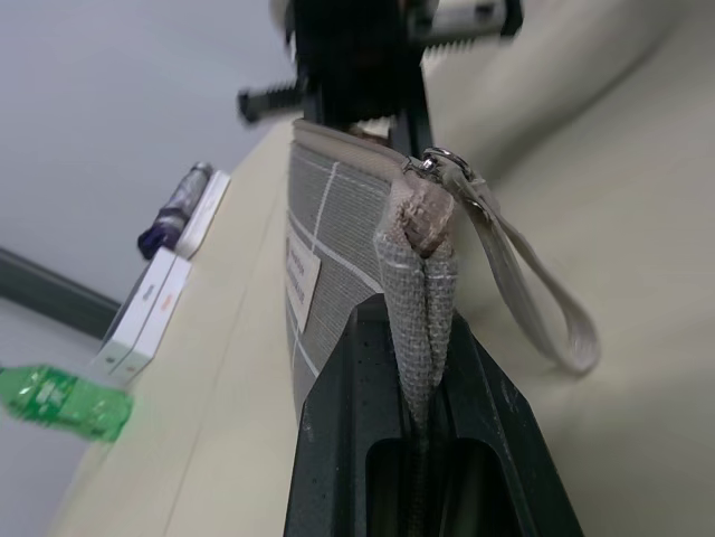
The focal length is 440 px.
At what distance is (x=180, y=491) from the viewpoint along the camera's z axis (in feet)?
0.931

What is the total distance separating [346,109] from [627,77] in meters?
0.105

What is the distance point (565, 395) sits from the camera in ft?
0.374

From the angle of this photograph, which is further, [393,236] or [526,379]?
[526,379]

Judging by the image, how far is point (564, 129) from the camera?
0.173 meters

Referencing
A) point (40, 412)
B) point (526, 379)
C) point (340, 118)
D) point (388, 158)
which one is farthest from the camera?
point (40, 412)

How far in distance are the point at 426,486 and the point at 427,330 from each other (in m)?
0.022

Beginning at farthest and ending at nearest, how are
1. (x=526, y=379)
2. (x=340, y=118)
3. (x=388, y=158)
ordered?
(x=340, y=118), (x=526, y=379), (x=388, y=158)

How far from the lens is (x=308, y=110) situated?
0.551 ft

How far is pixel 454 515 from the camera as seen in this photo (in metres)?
0.061

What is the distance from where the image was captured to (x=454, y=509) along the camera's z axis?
0.200 feet

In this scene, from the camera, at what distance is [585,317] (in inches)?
4.66

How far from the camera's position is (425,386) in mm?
62

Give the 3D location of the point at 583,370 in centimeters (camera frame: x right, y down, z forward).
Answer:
(6.0, 2.6, 11.5)

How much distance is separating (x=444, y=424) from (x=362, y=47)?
13.9 cm

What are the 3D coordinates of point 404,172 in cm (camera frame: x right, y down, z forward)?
(0.9, -1.8, 8.1)

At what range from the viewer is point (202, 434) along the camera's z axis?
11.92 inches

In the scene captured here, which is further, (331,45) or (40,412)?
(40,412)

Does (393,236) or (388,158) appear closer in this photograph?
(393,236)

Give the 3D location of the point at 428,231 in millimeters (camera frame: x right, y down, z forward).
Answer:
(10, -6, 63)

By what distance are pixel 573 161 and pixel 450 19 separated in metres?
0.069

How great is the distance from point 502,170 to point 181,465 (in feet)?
0.924

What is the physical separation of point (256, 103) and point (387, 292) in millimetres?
149
